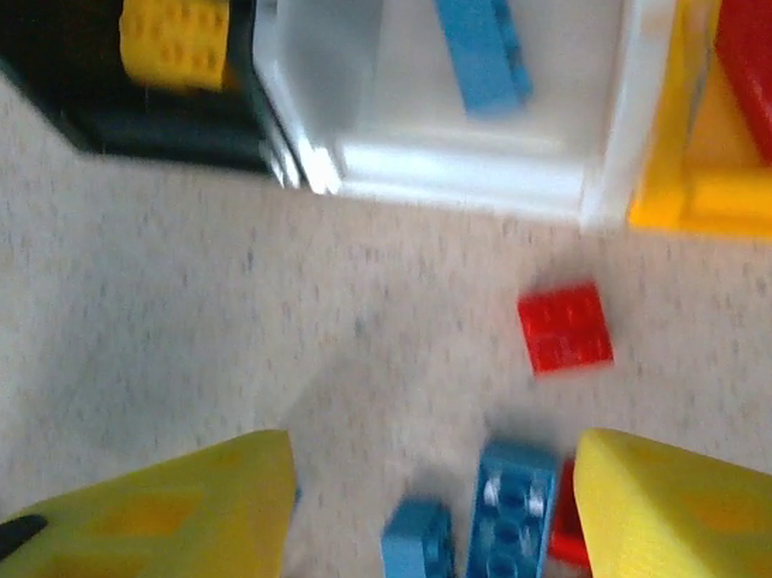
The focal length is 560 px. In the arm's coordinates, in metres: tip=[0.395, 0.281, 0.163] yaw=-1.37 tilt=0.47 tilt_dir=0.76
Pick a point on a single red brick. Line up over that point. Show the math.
Single red brick: at (566, 328)
Where the gripper would land: (517, 317)
Gap right in the image ≈ 0.019 m
Gap up in the image ≈ -0.004 m
Image right, in the arm's axes = (cos(yaw), sin(yaw)) = (cos(-1.37), sin(-1.37)) = (0.199, -0.980)
Image up, in the arm's axes = (-sin(yaw), cos(yaw)) = (0.980, 0.199)
Move = gap right × image right + gap up × image up = 0.019 × (0.199, -0.980) + (-0.004) × (0.980, 0.199) = (0.000, -0.019) m
New position = tip + move = (0.395, 0.281) + (0.000, -0.019) = (0.395, 0.262) m
Distance to move = √(0.000² + (-0.019)²) = 0.019 m
Lined up before the move (within 0.02 m)? 0.019 < 0.02, so yes
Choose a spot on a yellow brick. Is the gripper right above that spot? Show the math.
Yellow brick: at (174, 17)
Where the gripper would land: (517, 317)
Gap right in the image ≈ -0.134 m
Gap up in the image ≈ 0.121 m
Image right, in the arm's axes = (cos(yaw), sin(yaw)) = (cos(-1.37), sin(-1.37)) = (0.199, -0.980)
Image up, in the arm's axes = (-sin(yaw), cos(yaw)) = (0.980, 0.199)
Move = gap right × image right + gap up × image up = -0.134 × (0.199, -0.980) + 0.121 × (0.980, 0.199) = (0.092, 0.155) m
New position = tip + move = (0.395, 0.281) + (0.092, 0.155) = (0.487, 0.436) m
Distance to move = √(0.092² + 0.155²) = 0.180 m
Lined up (within 0.02 m)? 0.180 ≥ 0.02, so no
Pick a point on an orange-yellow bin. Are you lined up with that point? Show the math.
Orange-yellow bin: at (676, 188)
Where the gripper would land: (517, 317)
Gap right in the image ≈ 0.053 m
Gap up in the image ≈ 0.047 m
Image right, in the arm's axes = (cos(yaw), sin(yaw)) = (cos(-1.37), sin(-1.37)) = (0.199, -0.980)
Image up, in the arm's axes = (-sin(yaw), cos(yaw)) = (0.980, 0.199)
Move = gap right × image right + gap up × image up = 0.053 × (0.199, -0.980) + 0.047 × (0.980, 0.199) = (0.057, -0.043) m
New position = tip + move = (0.395, 0.281) + (0.057, -0.043) = (0.452, 0.238) m
Distance to move = √(0.057² + (-0.043)²) = 0.071 m
Lined up (within 0.02 m)? 0.071 ≥ 0.02, so no
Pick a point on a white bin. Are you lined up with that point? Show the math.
White bin: at (325, 77)
Where the gripper would land: (517, 317)
Gap right in the image ≈ -0.064 m
Gap up in the image ≈ 0.091 m
Image right, in the arm's axes = (cos(yaw), sin(yaw)) = (cos(-1.37), sin(-1.37)) = (0.199, -0.980)
Image up, in the arm's axes = (-sin(yaw), cos(yaw)) = (0.980, 0.199)
Move = gap right × image right + gap up × image up = -0.064 × (0.199, -0.980) + 0.091 × (0.980, 0.199) = (0.076, 0.081) m
New position = tip + move = (0.395, 0.281) + (0.076, 0.081) = (0.471, 0.362) m
Distance to move = √(0.076² + 0.081²) = 0.111 m
Lined up (within 0.02 m)? 0.111 ≥ 0.02, so no
